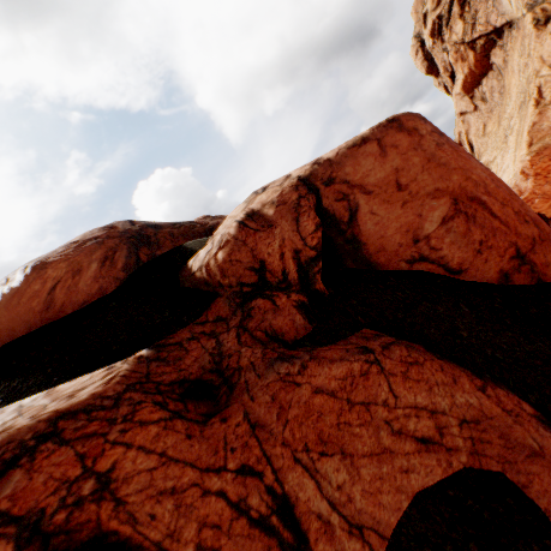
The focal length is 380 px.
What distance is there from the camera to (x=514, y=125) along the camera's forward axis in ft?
91.2

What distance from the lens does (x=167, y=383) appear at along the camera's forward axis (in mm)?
4942

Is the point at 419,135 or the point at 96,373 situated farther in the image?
the point at 419,135

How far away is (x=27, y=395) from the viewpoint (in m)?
5.65

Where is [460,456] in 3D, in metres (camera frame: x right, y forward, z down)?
(2.16, 4.33, 2.09)

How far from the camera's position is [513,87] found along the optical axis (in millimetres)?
27561

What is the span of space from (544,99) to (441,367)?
28745 millimetres

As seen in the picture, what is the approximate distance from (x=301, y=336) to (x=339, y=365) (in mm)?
911

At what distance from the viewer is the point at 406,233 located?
21.7 feet

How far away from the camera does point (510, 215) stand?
22.0 ft

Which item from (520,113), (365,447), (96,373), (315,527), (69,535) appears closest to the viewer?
(69,535)

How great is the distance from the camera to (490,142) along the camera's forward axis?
31.2 m

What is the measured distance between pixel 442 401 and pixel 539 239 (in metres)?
4.20

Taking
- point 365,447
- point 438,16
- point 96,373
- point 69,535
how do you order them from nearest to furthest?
point 69,535
point 365,447
point 96,373
point 438,16

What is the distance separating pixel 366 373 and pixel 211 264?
3.10m

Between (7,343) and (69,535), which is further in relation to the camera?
(7,343)

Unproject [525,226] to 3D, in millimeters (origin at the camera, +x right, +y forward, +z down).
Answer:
(4670, 6726, -925)

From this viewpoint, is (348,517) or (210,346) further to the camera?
(210,346)

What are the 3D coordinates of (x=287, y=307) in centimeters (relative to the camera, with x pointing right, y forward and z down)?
(22, 594, 49)

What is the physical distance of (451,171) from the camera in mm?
6799

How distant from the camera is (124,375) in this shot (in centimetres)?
477

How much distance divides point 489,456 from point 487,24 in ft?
118

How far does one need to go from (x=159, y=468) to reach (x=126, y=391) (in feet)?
3.14
